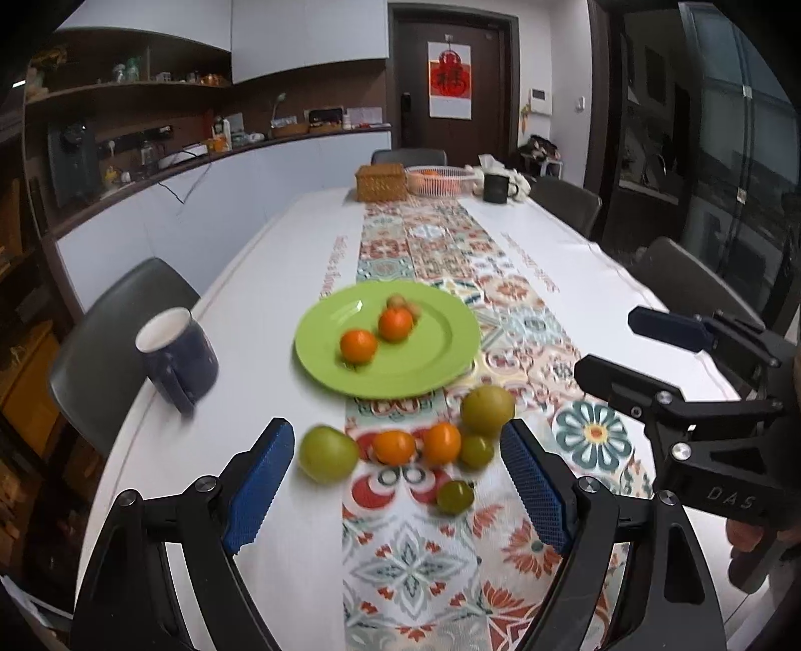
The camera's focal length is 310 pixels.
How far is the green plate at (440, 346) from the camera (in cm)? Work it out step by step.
Physical size ≈ 21.2 cm
Opposite edges: (294, 342), (479, 337)
Size in pixels = √((479 − 294)² + (342 − 337)²) = 185 px
Depth = focal length × physical size ÷ size in pixels = 310 × 21.2 ÷ 185 = 35.5 cm
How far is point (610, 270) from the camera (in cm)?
53.7
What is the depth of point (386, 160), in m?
1.250
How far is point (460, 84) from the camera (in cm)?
170.4
